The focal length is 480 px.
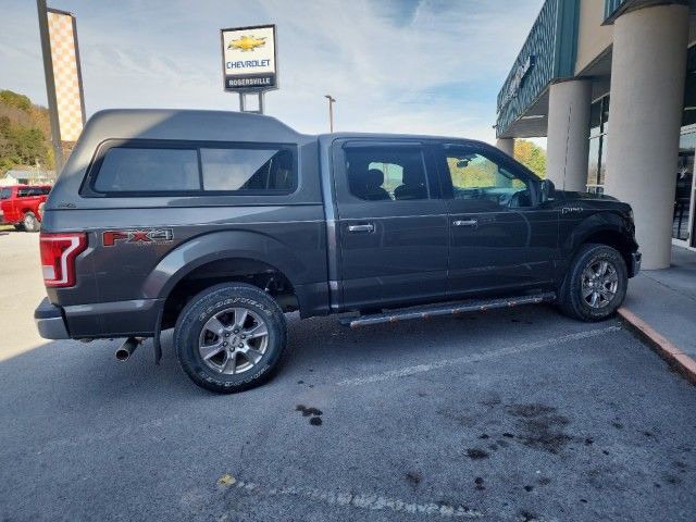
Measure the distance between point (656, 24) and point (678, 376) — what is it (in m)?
5.76

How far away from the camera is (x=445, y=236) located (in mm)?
4383

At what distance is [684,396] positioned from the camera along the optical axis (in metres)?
3.51

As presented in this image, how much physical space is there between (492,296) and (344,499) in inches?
114

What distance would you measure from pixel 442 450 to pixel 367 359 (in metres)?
1.61

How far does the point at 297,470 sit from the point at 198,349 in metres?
1.34

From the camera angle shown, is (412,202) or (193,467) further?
(412,202)

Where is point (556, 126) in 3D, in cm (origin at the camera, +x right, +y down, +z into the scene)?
(599, -386, 1369)

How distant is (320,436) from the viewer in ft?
10.2

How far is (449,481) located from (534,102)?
17.2m

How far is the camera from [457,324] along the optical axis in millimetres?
5340

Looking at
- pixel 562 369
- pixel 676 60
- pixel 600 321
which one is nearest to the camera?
pixel 562 369

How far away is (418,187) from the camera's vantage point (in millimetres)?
4387

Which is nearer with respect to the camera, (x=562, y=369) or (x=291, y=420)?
(x=291, y=420)

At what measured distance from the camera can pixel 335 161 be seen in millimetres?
4082

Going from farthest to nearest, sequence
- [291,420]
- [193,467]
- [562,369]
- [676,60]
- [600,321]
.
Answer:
[676,60], [600,321], [562,369], [291,420], [193,467]

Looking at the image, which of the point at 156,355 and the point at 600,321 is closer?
the point at 156,355

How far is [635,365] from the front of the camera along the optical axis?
4.08 m

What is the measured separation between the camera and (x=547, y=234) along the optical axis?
487cm

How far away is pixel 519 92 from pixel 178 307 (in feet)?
64.9

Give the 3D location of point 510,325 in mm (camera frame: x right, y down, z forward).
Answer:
(1786, 711, 5230)

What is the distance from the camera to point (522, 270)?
15.8ft

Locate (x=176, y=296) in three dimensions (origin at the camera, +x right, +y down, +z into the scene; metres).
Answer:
(-1.43, 0.30, 3.97)
